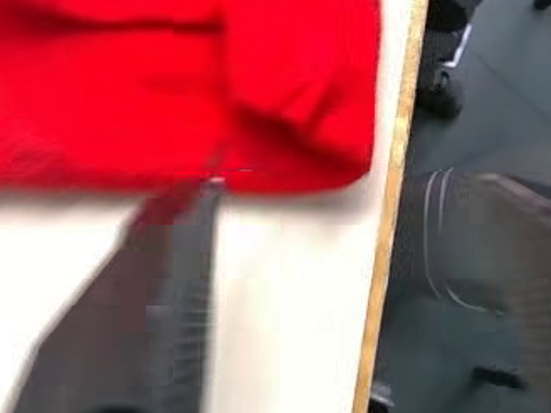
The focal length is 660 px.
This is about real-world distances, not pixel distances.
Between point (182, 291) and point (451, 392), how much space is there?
2.733 ft

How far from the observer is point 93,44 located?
132 millimetres

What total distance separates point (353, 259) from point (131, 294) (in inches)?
2.88

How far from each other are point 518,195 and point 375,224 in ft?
0.17

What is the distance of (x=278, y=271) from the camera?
133 mm

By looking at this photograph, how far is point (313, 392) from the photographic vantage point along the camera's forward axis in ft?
0.43

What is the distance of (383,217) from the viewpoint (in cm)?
13.5

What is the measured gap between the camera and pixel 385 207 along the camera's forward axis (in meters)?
0.14

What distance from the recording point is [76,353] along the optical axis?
0.210 feet

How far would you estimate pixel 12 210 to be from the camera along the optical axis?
5.05 inches

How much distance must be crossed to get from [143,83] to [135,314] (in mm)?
76

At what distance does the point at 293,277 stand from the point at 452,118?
0.77m

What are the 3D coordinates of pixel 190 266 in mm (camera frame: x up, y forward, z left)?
(-7, 75, 10)

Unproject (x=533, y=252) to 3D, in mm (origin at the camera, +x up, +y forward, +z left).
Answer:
(-6, 81, -31)

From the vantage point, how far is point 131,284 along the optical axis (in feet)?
0.23

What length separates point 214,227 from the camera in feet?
0.29

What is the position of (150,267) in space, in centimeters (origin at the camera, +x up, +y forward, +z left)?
(-0.6, 7.0, 1.3)
